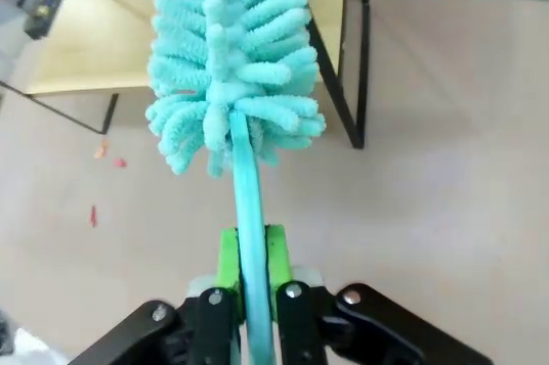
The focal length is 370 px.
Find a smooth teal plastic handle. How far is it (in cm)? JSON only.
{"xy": [251, 234], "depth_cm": 13.6}
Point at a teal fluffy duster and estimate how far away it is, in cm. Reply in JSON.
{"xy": [234, 50], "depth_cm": 15.3}
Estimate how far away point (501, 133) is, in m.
0.343
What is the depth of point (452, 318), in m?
0.308
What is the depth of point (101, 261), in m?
0.498
